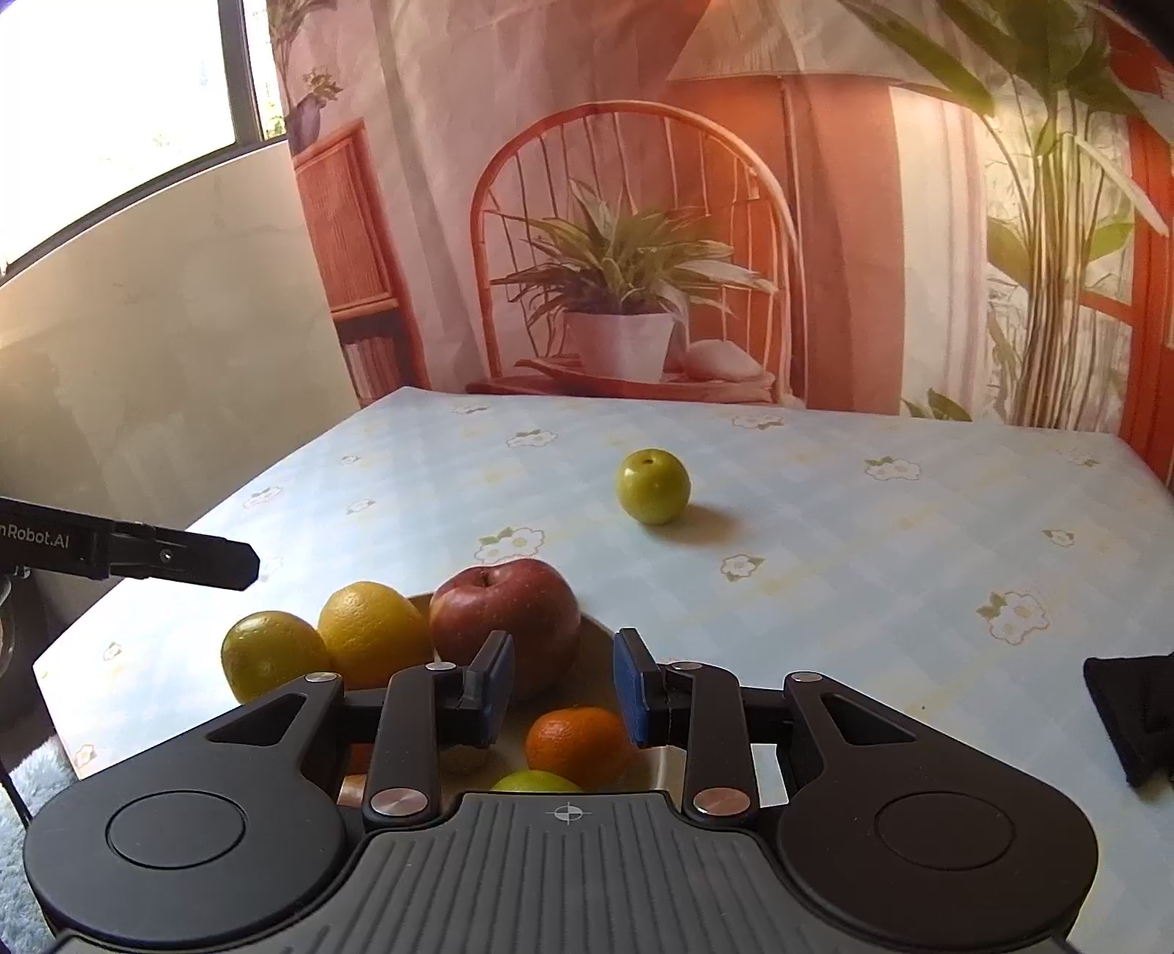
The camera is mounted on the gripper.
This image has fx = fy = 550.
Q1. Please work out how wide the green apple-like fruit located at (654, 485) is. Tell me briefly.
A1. Just about 4.6cm.

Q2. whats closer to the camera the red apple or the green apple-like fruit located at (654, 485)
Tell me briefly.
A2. The red apple sits closer.

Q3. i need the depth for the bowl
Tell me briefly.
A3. The camera is 23.1cm from the bowl.

